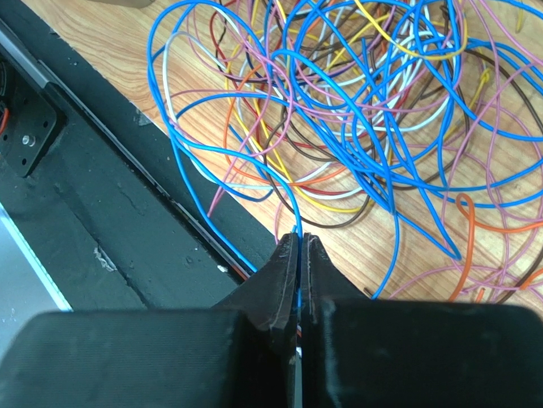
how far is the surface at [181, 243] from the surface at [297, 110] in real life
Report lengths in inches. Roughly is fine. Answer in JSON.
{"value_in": 5}

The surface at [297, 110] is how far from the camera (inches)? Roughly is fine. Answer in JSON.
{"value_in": 9}

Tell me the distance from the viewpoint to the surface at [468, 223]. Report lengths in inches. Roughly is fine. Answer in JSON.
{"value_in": 7}

